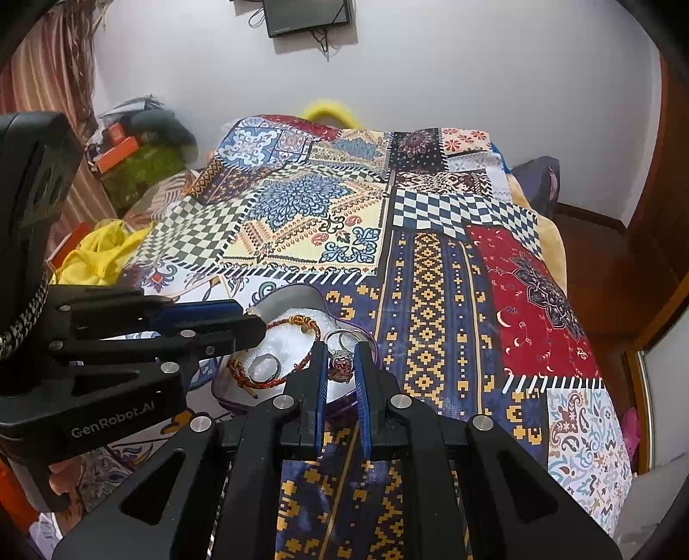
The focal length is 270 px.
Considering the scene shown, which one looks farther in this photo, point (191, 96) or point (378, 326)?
point (191, 96)

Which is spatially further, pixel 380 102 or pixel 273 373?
pixel 380 102

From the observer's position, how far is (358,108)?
3.645ft

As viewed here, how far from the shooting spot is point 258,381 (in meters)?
0.15

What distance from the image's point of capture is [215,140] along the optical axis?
1.36 meters

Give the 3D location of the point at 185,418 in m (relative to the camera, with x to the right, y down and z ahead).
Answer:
(-0.109, 0.097, 0.154)

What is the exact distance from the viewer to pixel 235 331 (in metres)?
0.13

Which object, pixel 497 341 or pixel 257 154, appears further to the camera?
pixel 257 154

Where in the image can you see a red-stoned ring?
[341,364]

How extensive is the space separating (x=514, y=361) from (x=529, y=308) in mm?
57

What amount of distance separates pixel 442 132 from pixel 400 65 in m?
0.72

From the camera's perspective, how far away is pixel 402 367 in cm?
16.1

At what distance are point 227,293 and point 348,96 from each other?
1.26m

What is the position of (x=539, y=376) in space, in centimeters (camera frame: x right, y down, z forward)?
(13.7, 6.1, 13.2)

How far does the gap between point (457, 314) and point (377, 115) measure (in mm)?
1278

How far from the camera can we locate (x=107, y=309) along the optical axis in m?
0.10

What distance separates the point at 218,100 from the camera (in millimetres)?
1152

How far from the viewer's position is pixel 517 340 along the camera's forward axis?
153 mm
